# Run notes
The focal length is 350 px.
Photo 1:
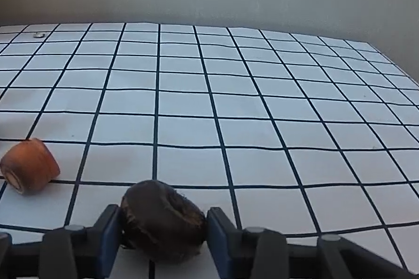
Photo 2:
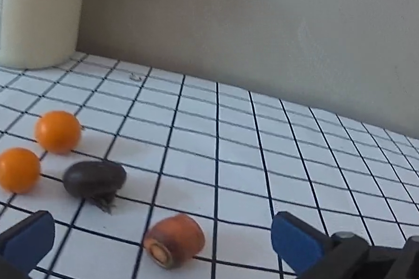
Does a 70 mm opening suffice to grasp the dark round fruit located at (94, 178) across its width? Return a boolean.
True
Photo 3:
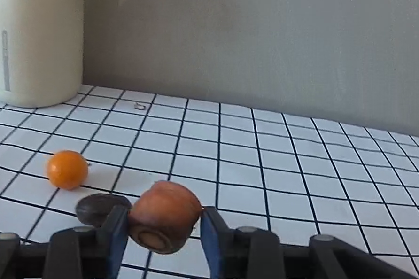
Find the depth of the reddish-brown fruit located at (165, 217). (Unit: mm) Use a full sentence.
The camera is 135 mm from the reddish-brown fruit located at (165, 217).
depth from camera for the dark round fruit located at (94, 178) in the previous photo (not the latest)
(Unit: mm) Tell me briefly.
Approximately 228 mm.
